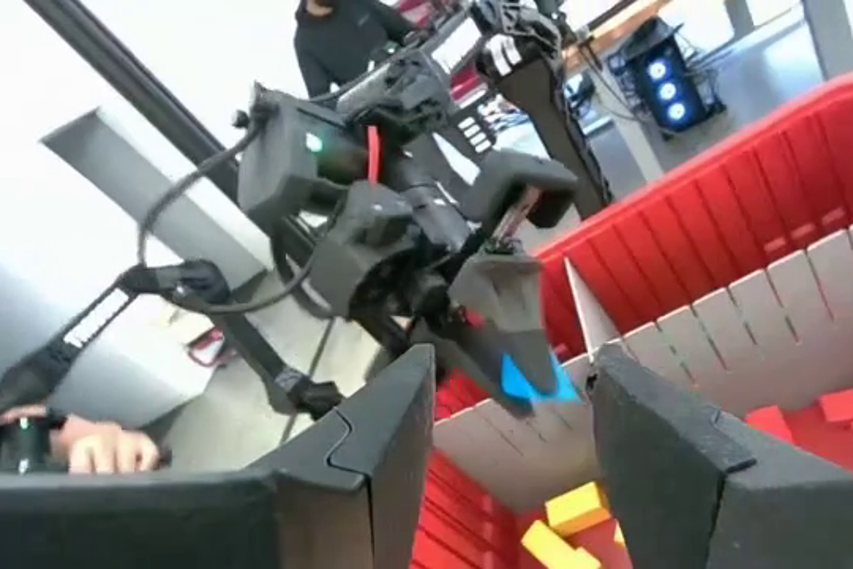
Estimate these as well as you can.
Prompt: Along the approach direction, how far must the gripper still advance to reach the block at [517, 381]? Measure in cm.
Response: 15.2

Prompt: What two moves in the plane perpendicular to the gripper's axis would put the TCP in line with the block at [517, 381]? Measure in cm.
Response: right: 1.4 and down: 9.5

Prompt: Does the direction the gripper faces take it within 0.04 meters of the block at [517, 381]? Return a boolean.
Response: False

